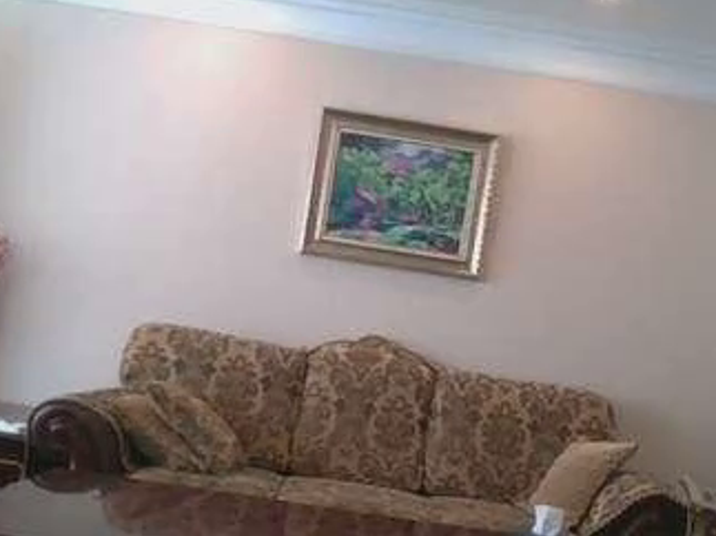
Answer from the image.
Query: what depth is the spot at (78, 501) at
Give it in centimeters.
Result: About 213.1 cm
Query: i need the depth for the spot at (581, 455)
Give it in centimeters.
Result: About 324.7 cm
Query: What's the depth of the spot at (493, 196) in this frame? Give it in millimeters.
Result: About 3935 mm
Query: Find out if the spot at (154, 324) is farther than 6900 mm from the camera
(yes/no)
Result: No
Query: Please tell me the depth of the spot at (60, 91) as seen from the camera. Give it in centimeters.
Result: About 397.8 cm
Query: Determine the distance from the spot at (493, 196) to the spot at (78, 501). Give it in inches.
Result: About 94.5 in
